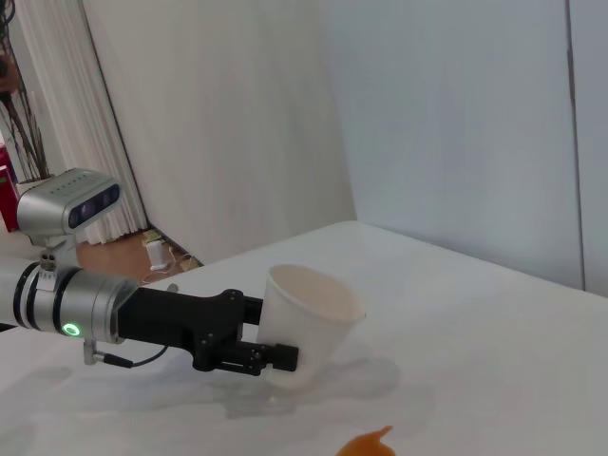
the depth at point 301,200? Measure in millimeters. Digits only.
1353
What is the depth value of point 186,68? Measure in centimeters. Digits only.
183.2
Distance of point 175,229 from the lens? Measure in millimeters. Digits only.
2666
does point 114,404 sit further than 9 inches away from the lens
yes
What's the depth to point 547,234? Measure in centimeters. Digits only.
56.6
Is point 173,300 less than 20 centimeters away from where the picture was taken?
no
